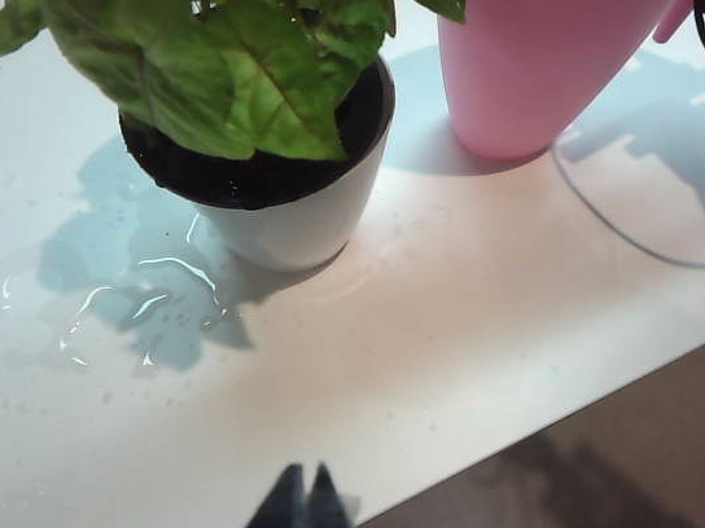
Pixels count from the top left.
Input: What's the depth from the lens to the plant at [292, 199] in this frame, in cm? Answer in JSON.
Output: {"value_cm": 27.7}
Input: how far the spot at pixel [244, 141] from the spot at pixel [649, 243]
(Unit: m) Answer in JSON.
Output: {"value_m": 0.336}
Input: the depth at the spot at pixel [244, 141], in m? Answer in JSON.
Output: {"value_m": 0.183}
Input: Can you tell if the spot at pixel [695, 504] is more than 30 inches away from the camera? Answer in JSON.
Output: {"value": false}
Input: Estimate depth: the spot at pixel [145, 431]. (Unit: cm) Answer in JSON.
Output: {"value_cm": 35.1}
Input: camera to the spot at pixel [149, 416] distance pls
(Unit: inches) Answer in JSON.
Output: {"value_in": 14.0}
